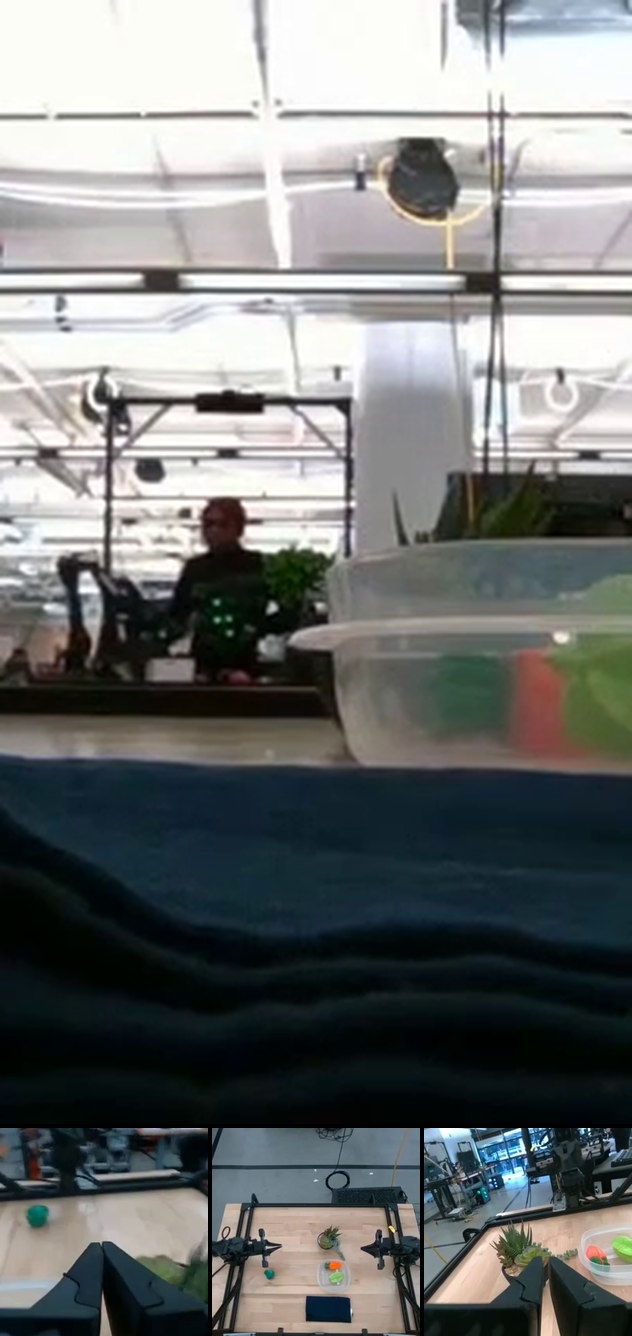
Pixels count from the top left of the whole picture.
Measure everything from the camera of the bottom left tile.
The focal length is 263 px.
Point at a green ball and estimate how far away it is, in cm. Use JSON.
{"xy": [37, 1214], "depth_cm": 57.1}
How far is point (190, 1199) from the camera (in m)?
0.662
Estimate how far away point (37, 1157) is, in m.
0.541
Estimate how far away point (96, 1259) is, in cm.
8.4
